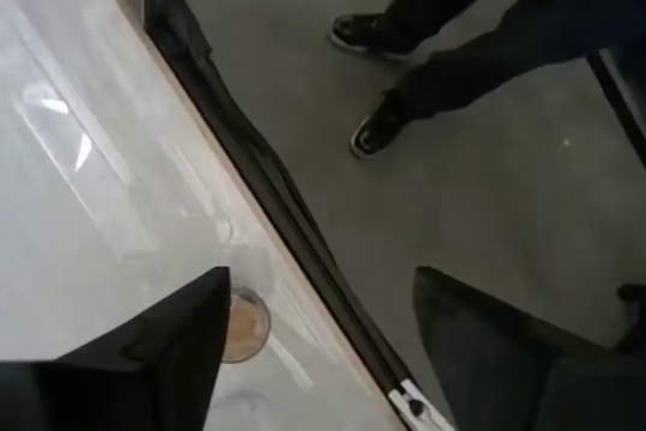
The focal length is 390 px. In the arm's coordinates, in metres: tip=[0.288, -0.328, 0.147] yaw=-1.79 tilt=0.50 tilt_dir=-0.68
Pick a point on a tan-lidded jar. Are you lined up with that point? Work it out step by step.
Tan-lidded jar: at (244, 325)
Where the gripper would land: (252, 269)
Offset right in the image ≈ -0.011 m
Offset up in the image ≈ -0.027 m
Image right, in the arm's axes = (cos(yaw), sin(yaw)) = (cos(-1.79), sin(-1.79)) = (-0.217, -0.976)
Image up, in the arm's axes = (-sin(yaw), cos(yaw)) = (0.976, -0.217)
Move = offset right × image right + offset up × image up = -0.011 × (-0.217, -0.976) + (-0.027) × (0.976, -0.217) = (-0.024, 0.017) m
Goal = tip + move = (0.288, -0.328) + (-0.024, 0.017) = (0.264, -0.311) m
Distance to move = √((-0.024)² + 0.017²) = 0.029 m
Lined up (within 0.02 m)? 0.029 ≥ 0.02, so no
